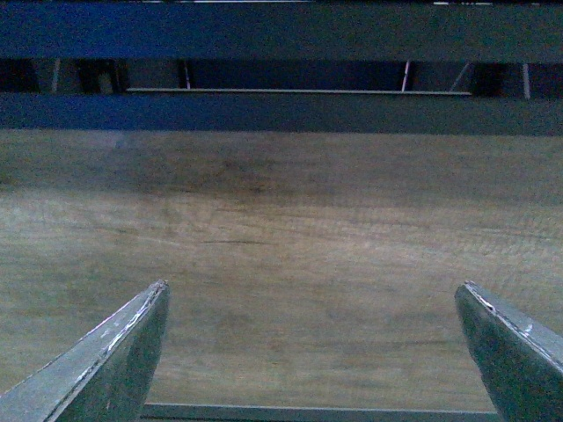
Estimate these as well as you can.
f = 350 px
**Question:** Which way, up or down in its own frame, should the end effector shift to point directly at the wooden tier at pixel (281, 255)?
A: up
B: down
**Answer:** B

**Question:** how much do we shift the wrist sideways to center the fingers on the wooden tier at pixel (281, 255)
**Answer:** 0.3 inches left.

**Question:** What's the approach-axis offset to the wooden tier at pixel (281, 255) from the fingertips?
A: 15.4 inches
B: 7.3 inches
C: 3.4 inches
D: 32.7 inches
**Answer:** B

